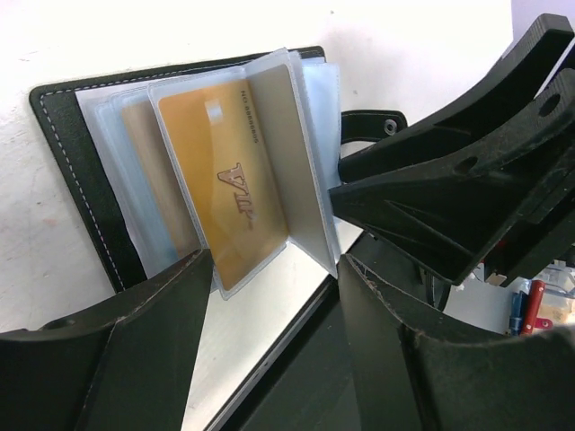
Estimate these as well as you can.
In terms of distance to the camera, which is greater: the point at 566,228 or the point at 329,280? The point at 329,280.
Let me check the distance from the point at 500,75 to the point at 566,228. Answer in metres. About 0.071 meters.
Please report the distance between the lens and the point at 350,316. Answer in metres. About 0.121 meters.
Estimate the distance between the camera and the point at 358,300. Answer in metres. About 0.109 meters.
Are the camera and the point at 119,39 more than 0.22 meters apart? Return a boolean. False
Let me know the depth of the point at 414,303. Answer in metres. About 0.092 meters.
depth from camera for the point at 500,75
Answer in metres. About 0.154 meters.
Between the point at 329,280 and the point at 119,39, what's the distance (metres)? About 0.191 meters.
